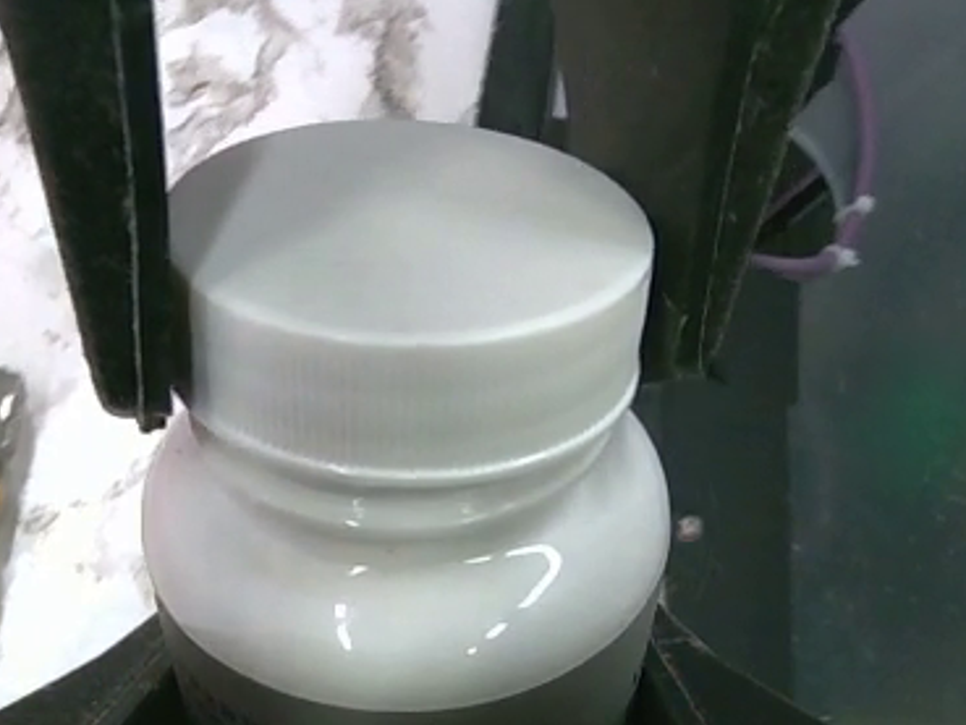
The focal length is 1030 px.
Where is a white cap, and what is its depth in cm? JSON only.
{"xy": [420, 294], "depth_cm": 7.1}
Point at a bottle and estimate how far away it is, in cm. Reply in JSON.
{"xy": [409, 490], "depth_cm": 7.5}
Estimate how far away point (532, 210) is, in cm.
8.1
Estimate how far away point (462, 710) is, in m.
0.084
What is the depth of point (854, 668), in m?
0.408
